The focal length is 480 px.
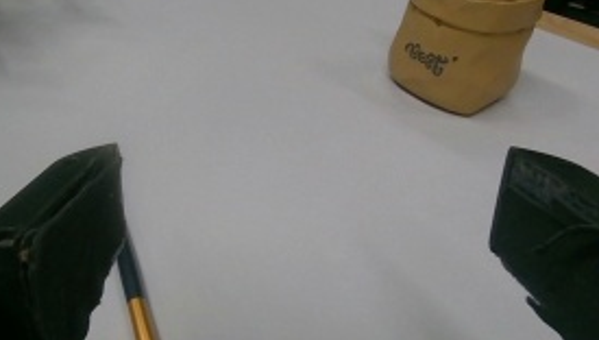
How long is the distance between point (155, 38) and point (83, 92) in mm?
94

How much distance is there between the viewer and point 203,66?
0.353 metres

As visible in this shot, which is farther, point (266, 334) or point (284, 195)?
point (284, 195)

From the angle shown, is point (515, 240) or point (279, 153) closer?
point (515, 240)

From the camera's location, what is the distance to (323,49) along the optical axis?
38.2 cm

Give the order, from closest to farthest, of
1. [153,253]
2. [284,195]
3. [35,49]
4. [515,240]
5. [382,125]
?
[515,240] → [153,253] → [284,195] → [382,125] → [35,49]

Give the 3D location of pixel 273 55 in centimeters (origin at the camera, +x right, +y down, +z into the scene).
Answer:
(-2.1, -9.0, 37.0)

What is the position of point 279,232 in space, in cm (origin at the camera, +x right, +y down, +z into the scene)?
(-1.0, 3.0, 23.3)

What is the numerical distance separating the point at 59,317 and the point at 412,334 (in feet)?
0.514

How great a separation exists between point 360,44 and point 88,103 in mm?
218

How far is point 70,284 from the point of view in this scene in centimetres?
7.2

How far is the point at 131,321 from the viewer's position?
188 mm

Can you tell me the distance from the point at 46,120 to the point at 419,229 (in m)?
0.235

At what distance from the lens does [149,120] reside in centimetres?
29.7

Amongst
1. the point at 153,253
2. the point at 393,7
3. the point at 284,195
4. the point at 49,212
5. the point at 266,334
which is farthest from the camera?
the point at 393,7

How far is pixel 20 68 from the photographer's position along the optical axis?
1.116 feet

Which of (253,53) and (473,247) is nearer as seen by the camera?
(473,247)

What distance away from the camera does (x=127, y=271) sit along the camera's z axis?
0.671 feet

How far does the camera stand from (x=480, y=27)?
0.275m

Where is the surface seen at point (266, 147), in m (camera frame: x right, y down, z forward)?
(-0.020, -0.014, 0.282)

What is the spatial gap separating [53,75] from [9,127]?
0.218ft

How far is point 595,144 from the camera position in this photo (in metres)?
0.299

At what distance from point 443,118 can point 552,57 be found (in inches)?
5.52
